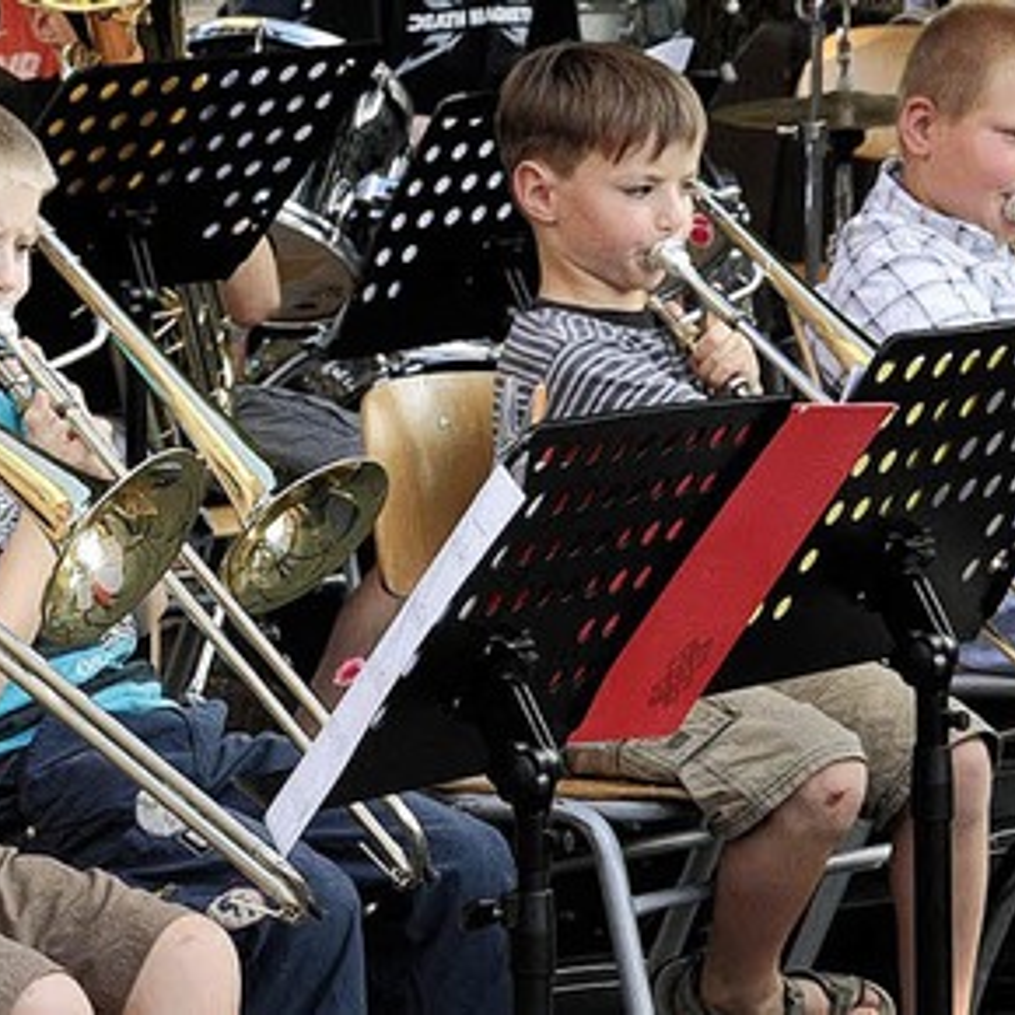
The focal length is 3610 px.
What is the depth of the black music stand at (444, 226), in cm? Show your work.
Opposite edges: (495, 95), (392, 354)
Physical size ~ 36.7 cm
Size in pixels = sqrt((495 - 392)**2 + (354 - 95)**2) = 279 px
Distance = focal length * physical size / size in pixels = 3610 * 36.7 / 279 = 474.9 cm
